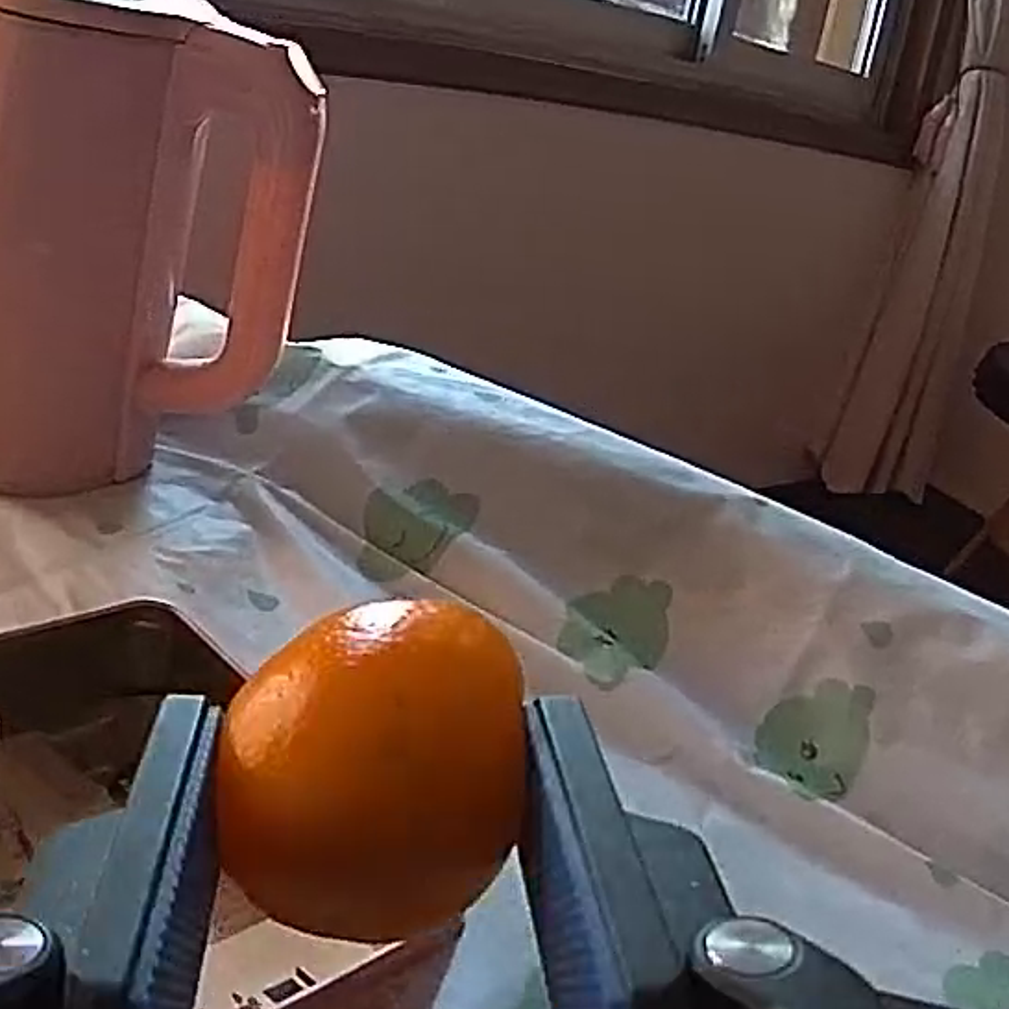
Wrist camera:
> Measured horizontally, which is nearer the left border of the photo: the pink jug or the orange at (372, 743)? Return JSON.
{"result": "the pink jug"}
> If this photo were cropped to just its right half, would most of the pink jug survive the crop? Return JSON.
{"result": "no"}
